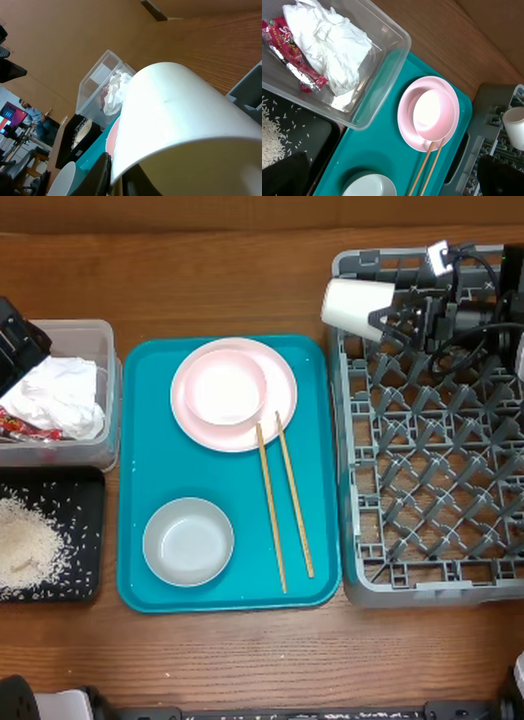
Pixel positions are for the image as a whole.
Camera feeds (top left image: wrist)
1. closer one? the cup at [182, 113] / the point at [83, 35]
cup at [182, 113]
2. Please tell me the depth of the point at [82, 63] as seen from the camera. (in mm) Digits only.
999
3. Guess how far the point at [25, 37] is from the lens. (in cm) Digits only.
88.2
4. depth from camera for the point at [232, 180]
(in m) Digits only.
0.107
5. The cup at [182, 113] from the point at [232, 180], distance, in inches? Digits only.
2.6
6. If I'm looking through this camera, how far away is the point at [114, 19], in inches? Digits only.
37.7
